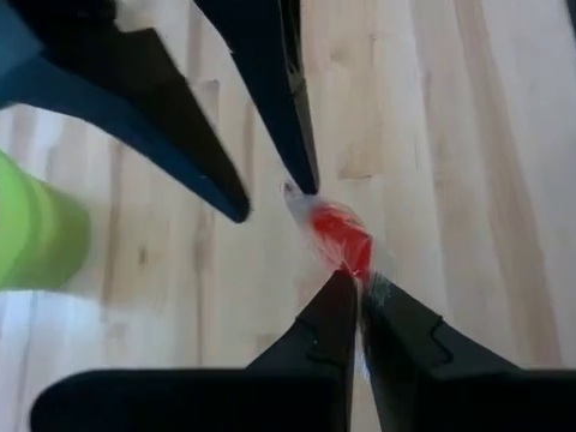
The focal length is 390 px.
depth of the point at (211,67) relative to the point at (561,312), how much more
Use centimetres.

18.0 centimeters

depth of the point at (61,163) relative to the point at (335,124), how much more
Use centimetres.

11.1 centimeters

depth of the point at (82,154) relative to the point at (335,144), how much more
Use centimetres.

11.0 centimeters

Does the point at (382,169) lie beyond 66 centimeters of the camera?

no

What is the Euclidean distance between the point at (82,154) and the point at (211,67) (centimetres)?

19.1 centimeters

